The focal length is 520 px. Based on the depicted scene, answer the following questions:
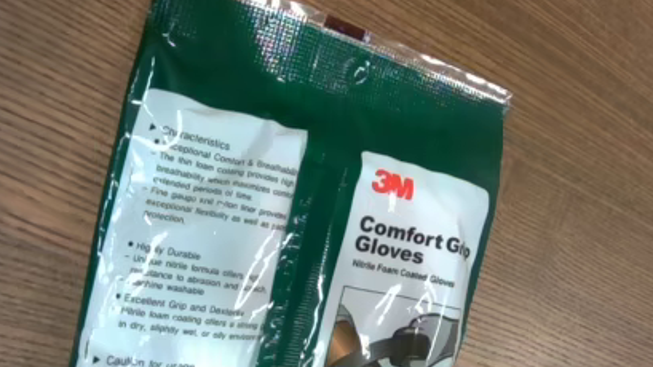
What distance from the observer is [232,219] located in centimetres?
16.7

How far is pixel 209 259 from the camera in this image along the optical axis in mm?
164

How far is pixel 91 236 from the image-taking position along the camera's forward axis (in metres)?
0.165

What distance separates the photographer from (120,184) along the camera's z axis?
0.535 ft

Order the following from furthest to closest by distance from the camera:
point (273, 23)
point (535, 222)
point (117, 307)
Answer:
1. point (535, 222)
2. point (273, 23)
3. point (117, 307)

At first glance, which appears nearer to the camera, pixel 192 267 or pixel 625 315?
pixel 192 267

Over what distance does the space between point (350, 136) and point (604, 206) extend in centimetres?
14.1

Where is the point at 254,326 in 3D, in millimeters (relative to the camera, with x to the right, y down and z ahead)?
(-23, 46, 167)

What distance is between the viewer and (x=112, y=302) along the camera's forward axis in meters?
0.156

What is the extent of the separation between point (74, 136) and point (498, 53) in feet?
0.544

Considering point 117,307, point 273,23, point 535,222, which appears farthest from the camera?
point 535,222

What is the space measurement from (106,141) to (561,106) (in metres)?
0.188

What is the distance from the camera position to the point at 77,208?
0.540ft

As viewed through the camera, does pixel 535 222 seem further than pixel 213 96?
Yes

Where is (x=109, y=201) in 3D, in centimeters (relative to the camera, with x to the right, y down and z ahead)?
(-6.5, 0.6, 16.2)

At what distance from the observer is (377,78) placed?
194 millimetres

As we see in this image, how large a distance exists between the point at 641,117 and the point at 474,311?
136 millimetres

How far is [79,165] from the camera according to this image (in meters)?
0.165

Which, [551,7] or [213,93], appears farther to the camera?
[551,7]

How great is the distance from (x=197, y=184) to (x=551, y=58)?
0.548 feet

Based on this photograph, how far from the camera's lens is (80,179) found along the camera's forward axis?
0.541 ft

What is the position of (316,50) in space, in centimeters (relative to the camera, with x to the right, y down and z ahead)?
(-0.3, -4.7, 18.8)

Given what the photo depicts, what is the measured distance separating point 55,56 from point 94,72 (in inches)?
0.44
